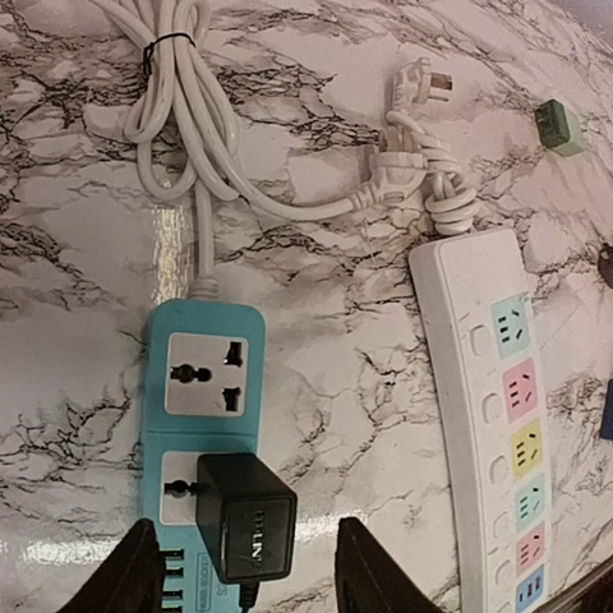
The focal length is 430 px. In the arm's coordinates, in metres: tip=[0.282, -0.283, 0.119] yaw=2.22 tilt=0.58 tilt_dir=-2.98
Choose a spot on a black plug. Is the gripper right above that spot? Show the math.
Black plug: at (245, 505)
Where the gripper would land: (208, 482)
Offset right in the picture ≈ 0.010 m
Offset up in the picture ≈ -0.005 m
Picture right, in the arm's axes = (cos(yaw), sin(yaw)) = (cos(2.22), sin(2.22)) = (-0.605, 0.797)
Picture up, in the arm's axes = (-sin(yaw), cos(yaw)) = (-0.797, -0.605)
Move = offset right × picture right + offset up × picture up = 0.010 × (-0.605, 0.797) + (-0.005) × (-0.797, -0.605) = (-0.002, 0.011) m
New position = tip + move = (0.282, -0.283) + (-0.002, 0.011) = (0.280, -0.272) m
Length of the move = √((-0.002)² + 0.011²) = 0.011 m
Lined up (within 0.02 m)? 0.011 < 0.02, so yes
